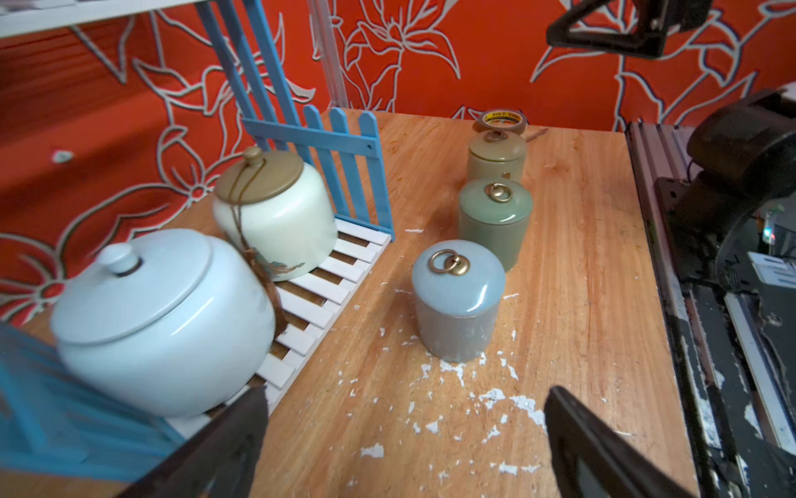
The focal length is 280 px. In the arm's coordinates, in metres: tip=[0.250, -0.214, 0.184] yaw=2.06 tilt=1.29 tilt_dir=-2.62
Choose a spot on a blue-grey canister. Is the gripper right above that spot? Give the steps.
Blue-grey canister: at (457, 274)
Where the gripper would land: (426, 488)
Offset right in the image: about 0.037 m
Offset up in the image: about 0.115 m
Image right, in the arm's axes = (cos(yaw), sin(yaw)) = (cos(2.06), sin(2.06)) = (-0.470, 0.883)
Image up, in the arm's axes = (-sin(yaw), cos(yaw)) = (-0.883, -0.470)
Move = offset right * image right + offset up * image up = 0.037 * (-0.470, 0.883) + 0.115 * (-0.883, -0.470) = (-0.119, -0.021) m
New position = tip + move = (0.250, -0.214) + (-0.119, -0.021) = (0.131, -0.235) m
Length of the move = sqrt((-0.119)^2 + (-0.021)^2) = 0.121 m
Lined up (within 0.02 m)? 0.121 >= 0.02, so no
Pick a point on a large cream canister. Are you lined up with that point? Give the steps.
Large cream canister: at (272, 204)
Where the gripper would land: (426, 488)
Offset right in the image: about -0.143 m
Offset up in the image: about 0.201 m
Image right, in the arm's axes = (cos(yaw), sin(yaw)) = (cos(2.06), sin(2.06)) = (-0.470, 0.883)
Image up, in the arm's axes = (-sin(yaw), cos(yaw)) = (-0.883, -0.470)
Move = offset right * image right + offset up * image up = -0.143 * (-0.470, 0.883) + 0.201 * (-0.883, -0.470) = (-0.110, -0.221) m
New position = tip + move = (0.250, -0.214) + (-0.110, -0.221) = (0.140, -0.435) m
Length of the move = sqrt((-0.110)^2 + (-0.221)^2) = 0.247 m
Lined up (within 0.02 m)? 0.247 >= 0.02, so no
